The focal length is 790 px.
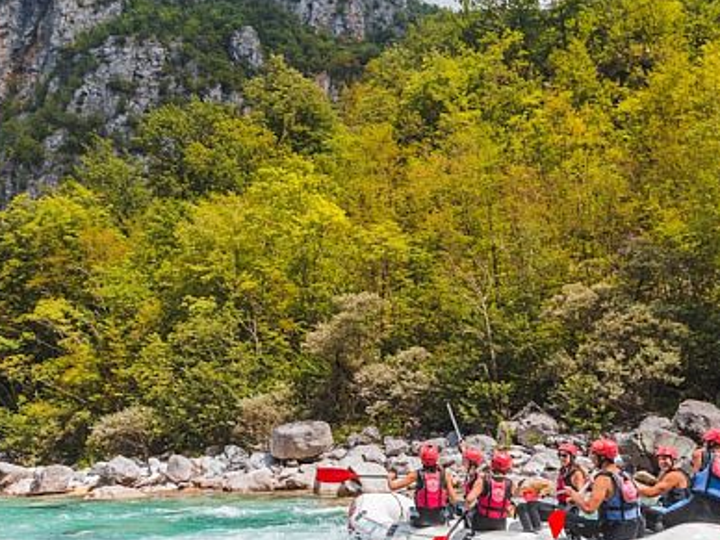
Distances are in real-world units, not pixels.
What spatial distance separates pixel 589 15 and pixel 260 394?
1078 inches

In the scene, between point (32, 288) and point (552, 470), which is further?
point (32, 288)

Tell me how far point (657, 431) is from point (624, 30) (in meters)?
26.5

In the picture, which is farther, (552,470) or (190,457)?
(190,457)

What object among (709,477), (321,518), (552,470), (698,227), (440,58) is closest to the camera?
(709,477)

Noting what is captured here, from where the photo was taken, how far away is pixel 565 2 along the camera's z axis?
42.3 meters

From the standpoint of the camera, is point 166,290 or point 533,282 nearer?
point 533,282

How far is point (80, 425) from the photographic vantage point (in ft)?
81.2

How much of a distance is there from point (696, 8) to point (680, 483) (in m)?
34.3

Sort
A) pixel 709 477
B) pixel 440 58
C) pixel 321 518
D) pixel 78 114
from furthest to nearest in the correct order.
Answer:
pixel 78 114, pixel 440 58, pixel 321 518, pixel 709 477

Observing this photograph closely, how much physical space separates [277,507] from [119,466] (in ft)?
22.3

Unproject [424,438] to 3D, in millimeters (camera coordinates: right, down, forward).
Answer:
(1664, 4403, 20418)

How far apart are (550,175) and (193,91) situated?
5205 centimetres

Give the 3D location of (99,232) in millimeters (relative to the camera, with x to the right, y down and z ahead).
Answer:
(-10131, -1425, 30736)

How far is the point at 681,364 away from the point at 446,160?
10.9 metres

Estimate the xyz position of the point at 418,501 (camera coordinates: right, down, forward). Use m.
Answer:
(0.78, 3.10, 10.44)

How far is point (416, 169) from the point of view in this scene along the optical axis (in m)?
27.3

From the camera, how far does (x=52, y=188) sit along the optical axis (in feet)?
204

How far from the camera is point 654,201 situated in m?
22.5

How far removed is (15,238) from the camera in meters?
28.0

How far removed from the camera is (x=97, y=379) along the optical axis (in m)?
25.5

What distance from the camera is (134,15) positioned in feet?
254

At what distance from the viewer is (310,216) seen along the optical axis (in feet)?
85.2
